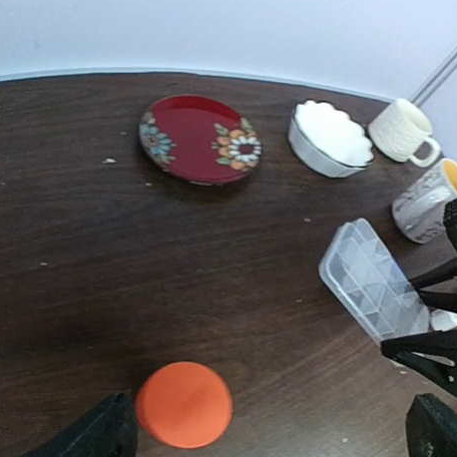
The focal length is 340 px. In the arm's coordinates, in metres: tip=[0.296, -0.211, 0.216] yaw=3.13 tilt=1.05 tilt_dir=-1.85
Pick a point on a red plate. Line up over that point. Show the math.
Red plate: pixel (195, 136)
Going straight down, the gripper lands at: (200, 423)
Gap right in the picture ~ -0.023 m
Gap up in the picture ~ 0.329 m
Picture right, in the arm's axes = (cos(yaw), sin(yaw)) = (cos(3.13), sin(3.13)) = (-1.000, 0.012)
Picture up, in the arm's axes = (-sin(yaw), cos(yaw)) = (-0.012, -1.000)
Move = gap right * picture right + gap up * picture up = -0.023 * (-1.000, 0.012) + 0.329 * (-0.012, -1.000) = (0.019, -0.329) m
Goal = tip + move = (0.296, -0.211) + (0.019, -0.329) = (0.315, -0.540) m
Distance to move = sqrt(0.019**2 + (-0.329)**2) = 0.330 m
Lined up before the move (within 0.02 m)? 0.330 >= 0.02, so no
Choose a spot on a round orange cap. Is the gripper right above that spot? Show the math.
Round orange cap: pixel (184, 402)
Going straight down, the gripper lands at: (200, 423)
Gap right in the picture ~ -0.009 m
Gap up in the picture ~ 0.012 m
Picture right, in the arm's axes = (cos(yaw), sin(yaw)) = (cos(3.13), sin(3.13)) = (-1.000, 0.012)
Picture up, in the arm's axes = (-sin(yaw), cos(yaw)) = (-0.012, -1.000)
Move = gap right * picture right + gap up * picture up = -0.009 * (-1.000, 0.012) + 0.012 * (-0.012, -1.000) = (0.009, -0.012) m
Goal = tip + move = (0.296, -0.211) + (0.009, -0.012) = (0.305, -0.223) m
Distance to move = sqrt(0.009**2 + (-0.012)**2) = 0.015 m
Lined up (within 0.02 m)? 0.015 < 0.02, so yes
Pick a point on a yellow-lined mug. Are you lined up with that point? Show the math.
Yellow-lined mug: pixel (418, 209)
Going straight down, the gripper lands at: (200, 423)
Gap right in the picture ~ 0.276 m
Gap up in the picture ~ 0.266 m
Picture right, in the arm's axes = (cos(yaw), sin(yaw)) = (cos(3.13), sin(3.13)) = (-1.000, 0.012)
Picture up, in the arm's axes = (-sin(yaw), cos(yaw)) = (-0.012, -1.000)
Move = gap right * picture right + gap up * picture up = 0.276 * (-1.000, 0.012) + 0.266 * (-0.012, -1.000) = (-0.279, -0.263) m
Goal = tip + move = (0.296, -0.211) + (-0.279, -0.263) = (0.017, -0.474) m
Distance to move = sqrt((-0.279)**2 + (-0.263)**2) = 0.383 m
Lined up (within 0.02 m)? 0.383 >= 0.02, so no
